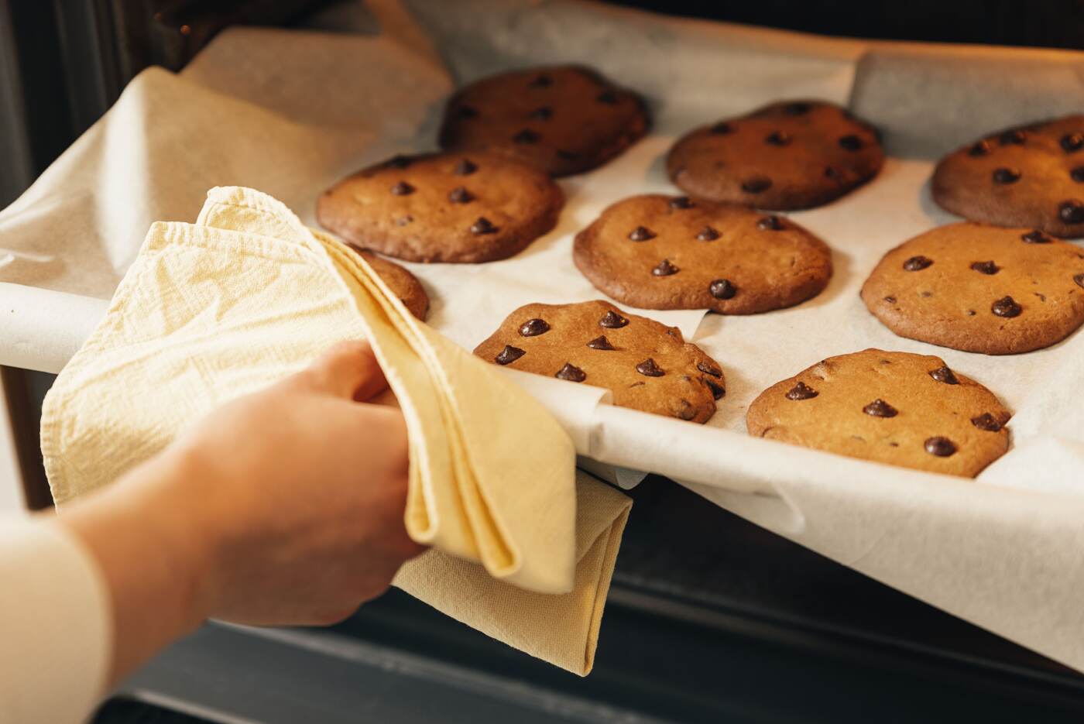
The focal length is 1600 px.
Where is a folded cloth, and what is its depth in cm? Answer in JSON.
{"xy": [444, 396], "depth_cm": 46.7}
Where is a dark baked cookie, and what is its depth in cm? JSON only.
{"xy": [886, 412], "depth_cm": 55.9}
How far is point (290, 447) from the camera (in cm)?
43.7
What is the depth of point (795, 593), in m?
0.576
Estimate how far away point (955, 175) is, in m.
0.725
